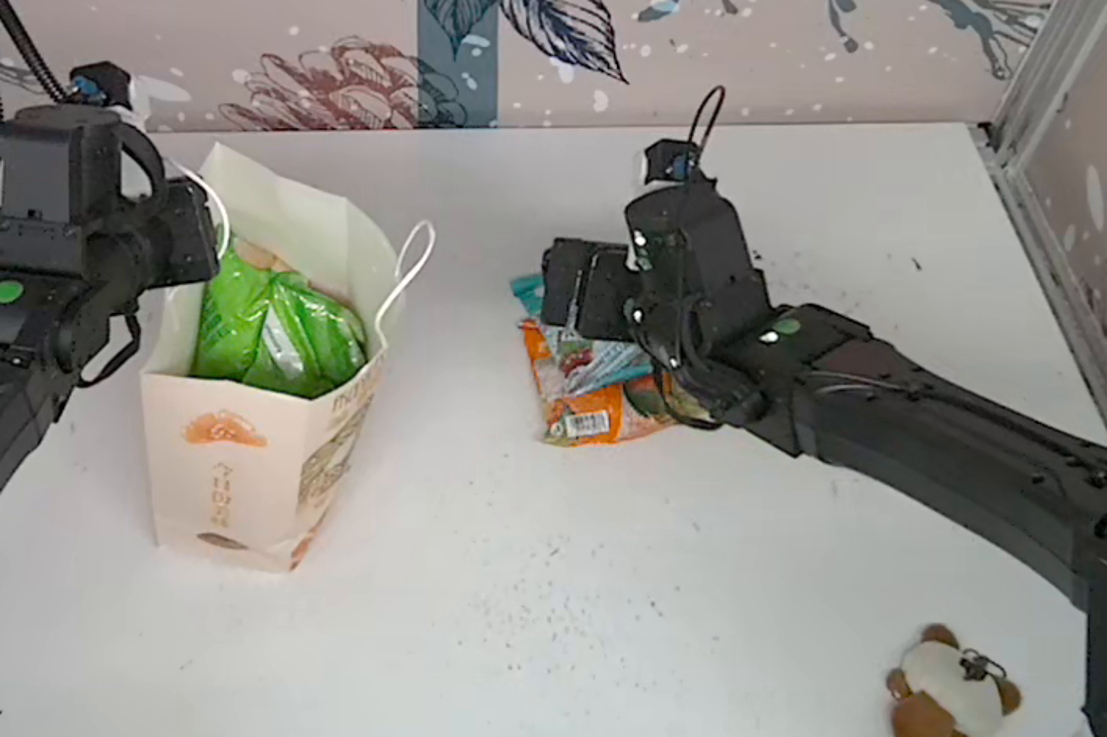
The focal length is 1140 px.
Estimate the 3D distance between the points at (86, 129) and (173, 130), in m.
0.657
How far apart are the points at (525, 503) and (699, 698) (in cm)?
20.0
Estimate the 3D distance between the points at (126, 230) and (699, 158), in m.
0.389
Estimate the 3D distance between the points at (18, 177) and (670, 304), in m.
0.387
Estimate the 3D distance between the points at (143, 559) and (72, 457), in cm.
12.6
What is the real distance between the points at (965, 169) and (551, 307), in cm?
62.7
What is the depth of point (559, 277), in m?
0.814
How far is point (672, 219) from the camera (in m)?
0.680
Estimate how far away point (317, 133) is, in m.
1.265
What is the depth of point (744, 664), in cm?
87.0
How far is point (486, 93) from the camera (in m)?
1.231
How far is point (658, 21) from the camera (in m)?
1.176
